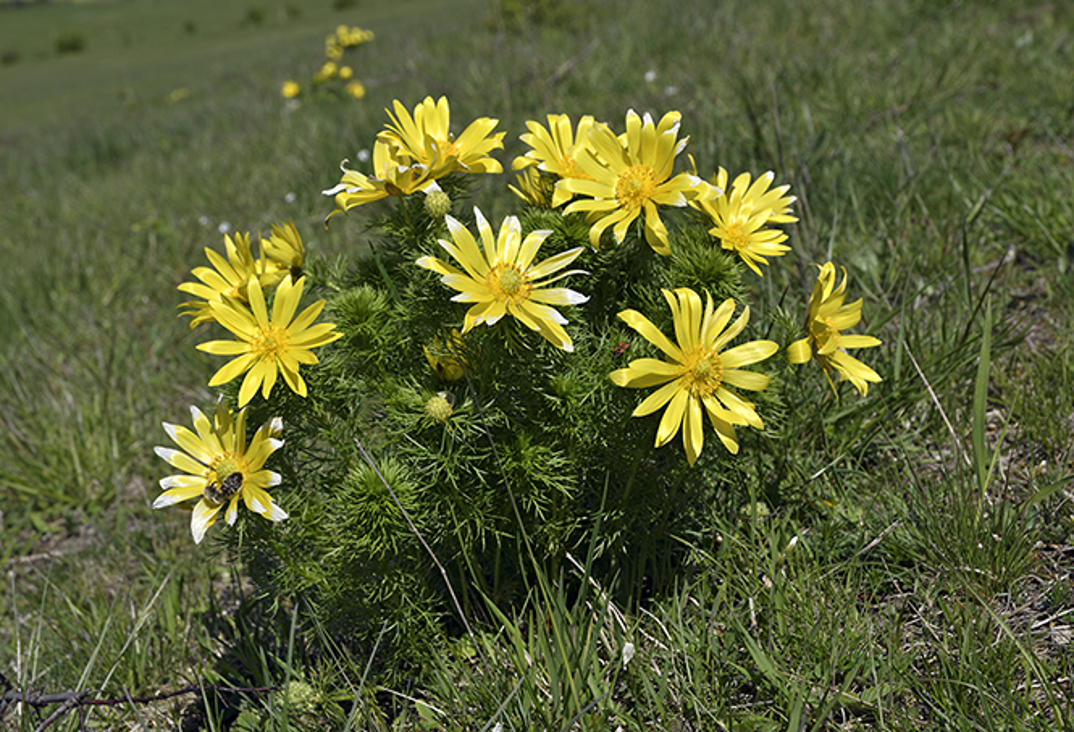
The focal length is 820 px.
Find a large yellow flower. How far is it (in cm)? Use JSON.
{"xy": [696, 372], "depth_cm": 28.8}
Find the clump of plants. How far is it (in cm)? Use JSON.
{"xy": [495, 374], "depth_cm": 32.4}
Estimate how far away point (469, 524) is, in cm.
32.8
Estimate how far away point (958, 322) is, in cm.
45.9
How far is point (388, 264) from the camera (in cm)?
34.9
